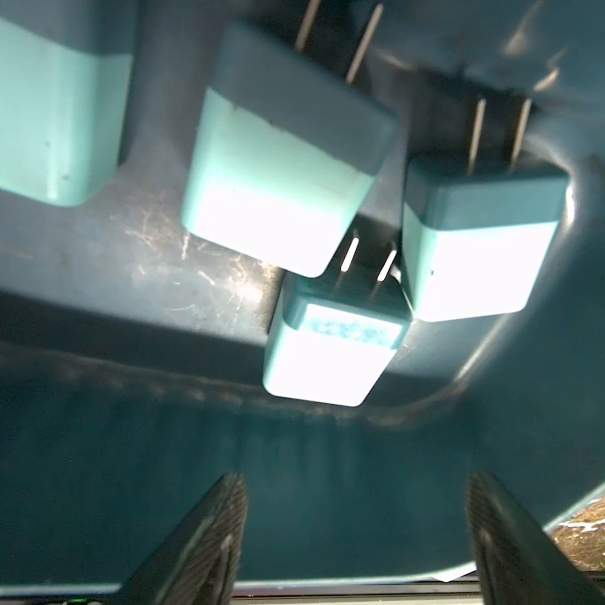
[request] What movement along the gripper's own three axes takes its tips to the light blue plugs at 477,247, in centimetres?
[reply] 3.5 cm to the right, then 5.6 cm up, then 2.9 cm forward.
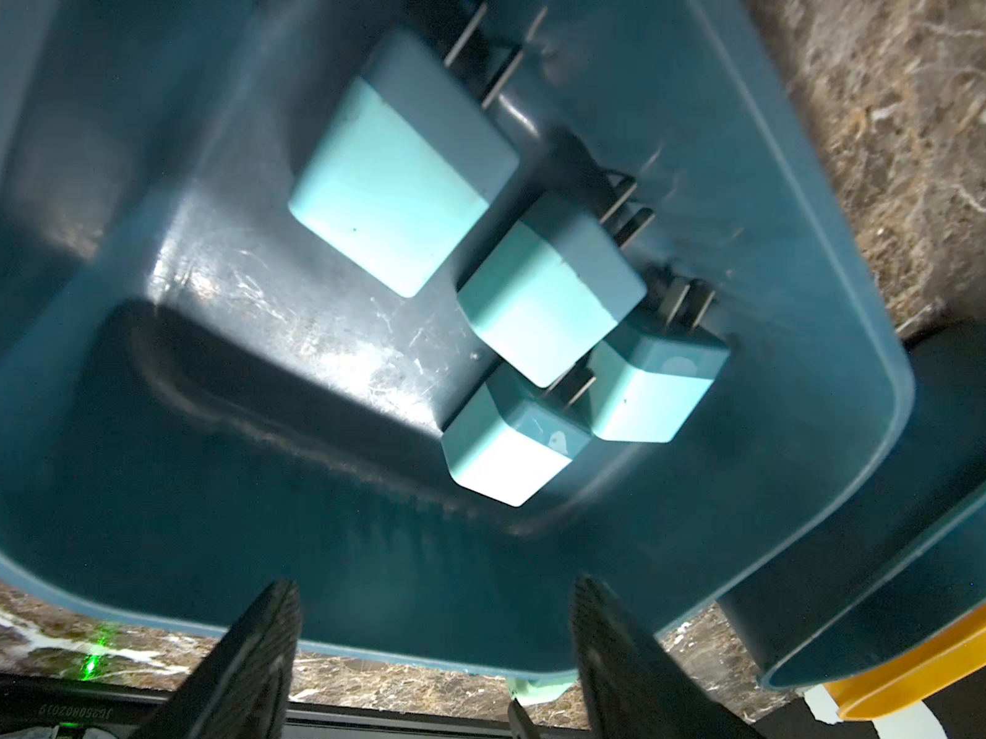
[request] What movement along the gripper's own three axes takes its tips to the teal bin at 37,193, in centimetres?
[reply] 5.9 cm to the left, then 8.1 cm up, then 0.4 cm forward.
